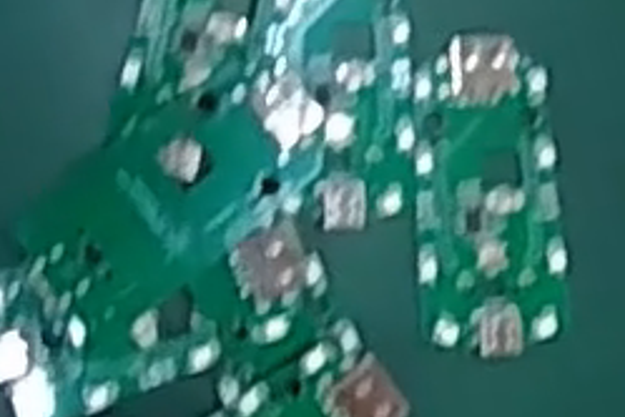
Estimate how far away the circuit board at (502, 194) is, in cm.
31.3
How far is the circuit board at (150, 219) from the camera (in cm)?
29.9
